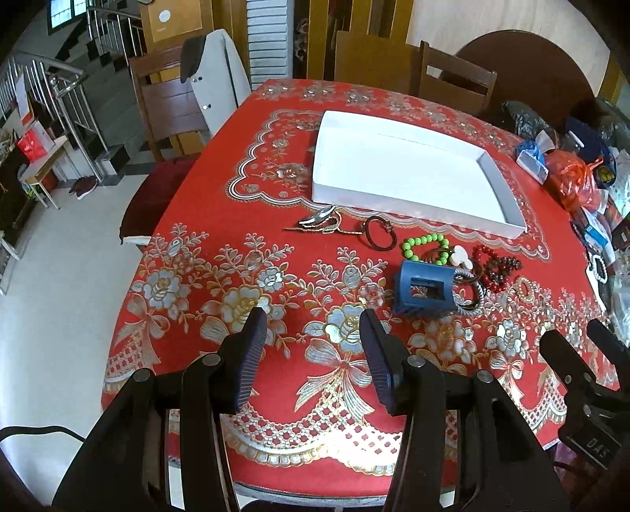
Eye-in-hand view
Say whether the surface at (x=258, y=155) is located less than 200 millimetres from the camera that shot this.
no

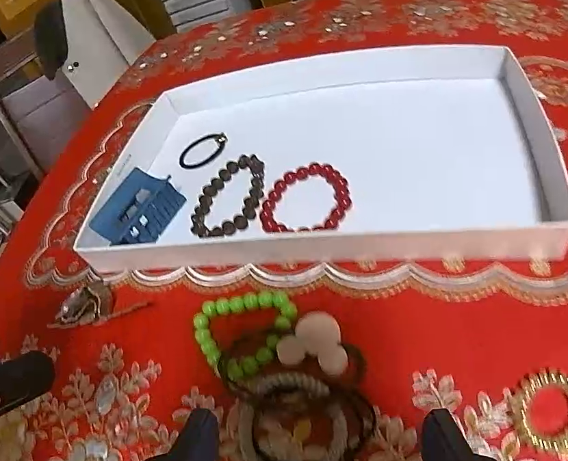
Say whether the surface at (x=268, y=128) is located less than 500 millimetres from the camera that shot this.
yes

